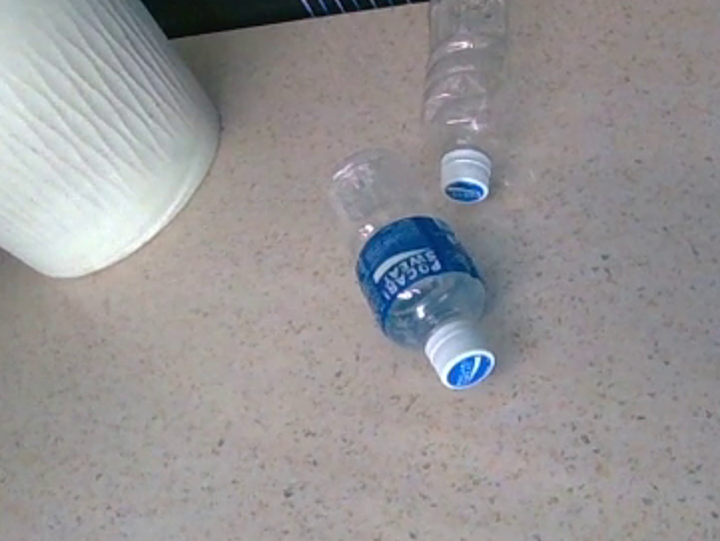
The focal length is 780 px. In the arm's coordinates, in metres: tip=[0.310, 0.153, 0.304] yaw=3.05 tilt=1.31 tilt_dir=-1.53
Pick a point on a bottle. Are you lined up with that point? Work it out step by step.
Bottle: at (423, 288)
Spot straight below the gripper: below the picture
Gap right in the picture ≈ -0.081 m
Gap up in the picture ≈ 0.210 m
Picture right, in the arm's axes = (cos(yaw), sin(yaw)) = (cos(3.05), sin(3.05)) = (-0.996, 0.091)
Picture up, in the arm's axes = (-sin(yaw), cos(yaw)) = (-0.091, -0.996)
Move = gap right × picture right + gap up × picture up = -0.081 × (-0.996, 0.091) + 0.210 × (-0.091, -0.996) = (0.062, -0.217) m
Goal = tip + move = (0.310, 0.153) + (0.062, -0.217) = (0.372, -0.064) m
Distance to move = √(0.062² + (-0.217)²) = 0.226 m
Lined up (within 0.02 m)? 0.226 ≥ 0.02, so no
